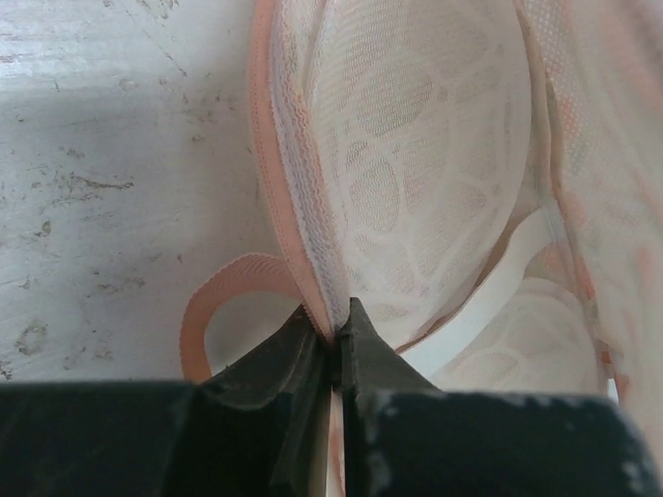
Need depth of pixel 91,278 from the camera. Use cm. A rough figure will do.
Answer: 14 cm
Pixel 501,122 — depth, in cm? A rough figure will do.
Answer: 20 cm
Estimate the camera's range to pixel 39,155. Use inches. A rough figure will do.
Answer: 5 in
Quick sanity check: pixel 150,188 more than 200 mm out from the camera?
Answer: no
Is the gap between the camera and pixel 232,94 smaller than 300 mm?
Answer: yes
